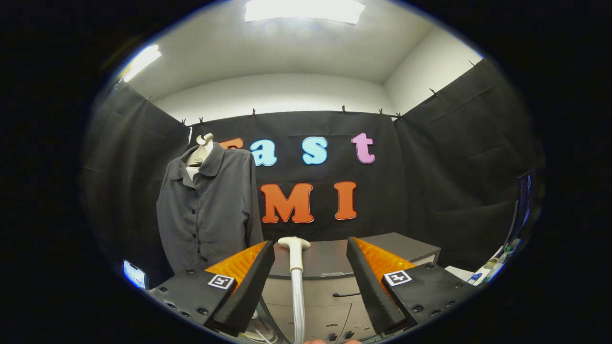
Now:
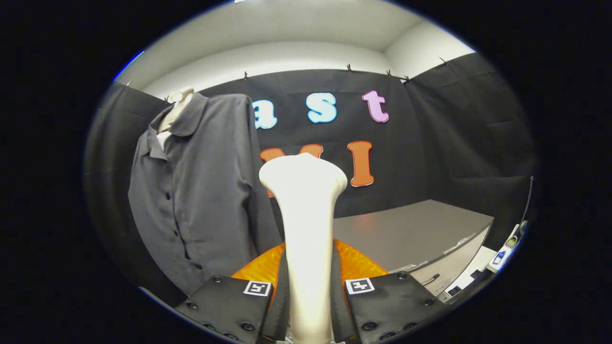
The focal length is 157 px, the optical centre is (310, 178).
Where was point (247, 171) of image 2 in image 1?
[248, 205]
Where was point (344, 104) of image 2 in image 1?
[335, 147]
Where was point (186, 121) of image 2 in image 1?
[210, 166]
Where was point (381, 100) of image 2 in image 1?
[369, 142]
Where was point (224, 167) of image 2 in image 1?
[234, 201]
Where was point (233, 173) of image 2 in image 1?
[239, 205]
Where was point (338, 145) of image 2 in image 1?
[326, 185]
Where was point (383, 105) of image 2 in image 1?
[370, 146]
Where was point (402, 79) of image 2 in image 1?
[394, 117]
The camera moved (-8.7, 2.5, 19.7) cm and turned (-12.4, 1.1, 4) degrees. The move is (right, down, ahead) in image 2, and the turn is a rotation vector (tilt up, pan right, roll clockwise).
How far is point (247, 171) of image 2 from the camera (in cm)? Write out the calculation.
Same point in image 1: (248, 205)
Lens distortion: small
Corrected for the turn = (248, 205) rotated by (12.4, -1.1, -4) degrees = (246, 175)
Disparity in y = 175 − 171 = 4 px, too small to triangulate
Estimated depth ≈ 26.2 cm
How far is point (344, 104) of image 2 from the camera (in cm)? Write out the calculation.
Same point in image 1: (335, 147)
Lens distortion: too large to triangulate
Estimated depth ≈ 94.3 cm
